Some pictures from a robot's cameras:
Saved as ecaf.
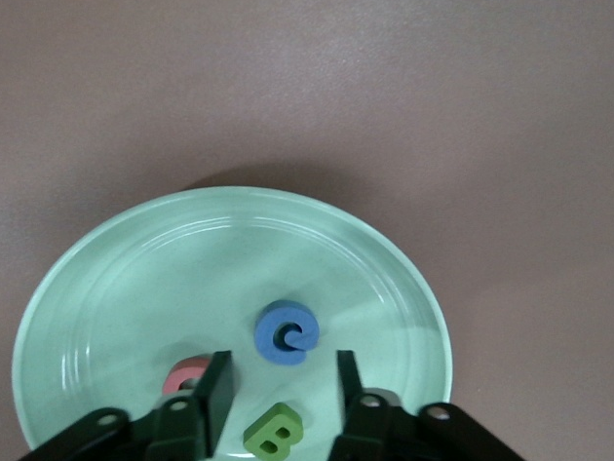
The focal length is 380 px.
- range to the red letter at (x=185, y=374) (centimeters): 18.7
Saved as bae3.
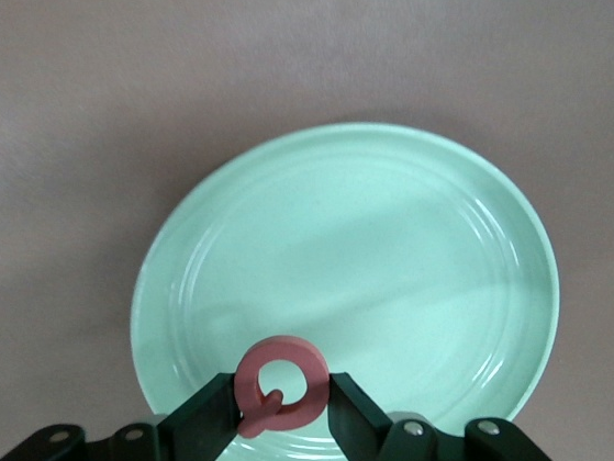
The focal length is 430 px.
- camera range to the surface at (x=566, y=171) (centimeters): 20.4
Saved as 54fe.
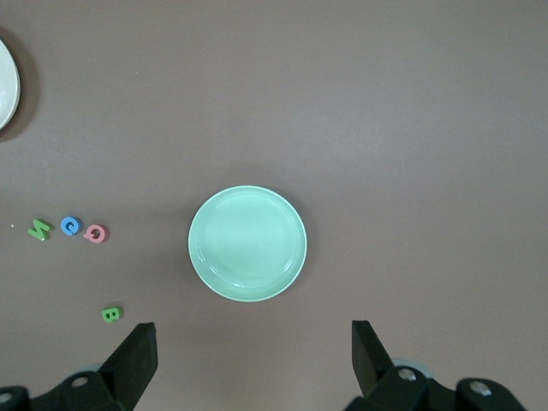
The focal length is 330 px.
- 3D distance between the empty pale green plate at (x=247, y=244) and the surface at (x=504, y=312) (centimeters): 46.8
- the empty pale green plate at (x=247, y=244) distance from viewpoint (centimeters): 57.6
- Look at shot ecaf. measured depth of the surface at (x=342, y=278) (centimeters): 18.3
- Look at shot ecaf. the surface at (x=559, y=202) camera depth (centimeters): 18.3
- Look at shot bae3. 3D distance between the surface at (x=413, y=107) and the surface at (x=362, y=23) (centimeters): 4.2
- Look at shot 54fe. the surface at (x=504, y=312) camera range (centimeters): 57.8
